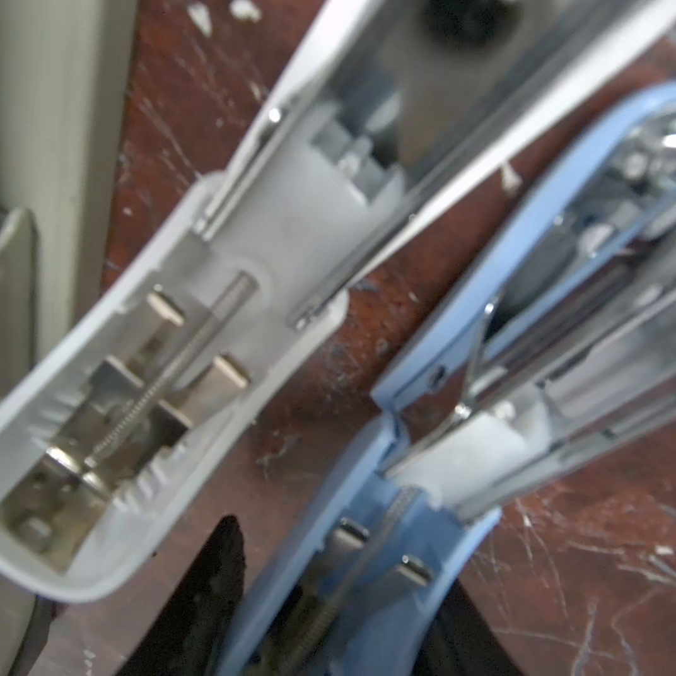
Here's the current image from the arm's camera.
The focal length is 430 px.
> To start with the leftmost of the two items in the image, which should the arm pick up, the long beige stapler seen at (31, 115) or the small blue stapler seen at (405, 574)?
the long beige stapler
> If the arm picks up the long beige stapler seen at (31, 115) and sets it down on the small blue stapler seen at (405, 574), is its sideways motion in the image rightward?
yes
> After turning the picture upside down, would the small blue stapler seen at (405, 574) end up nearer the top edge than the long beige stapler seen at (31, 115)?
yes
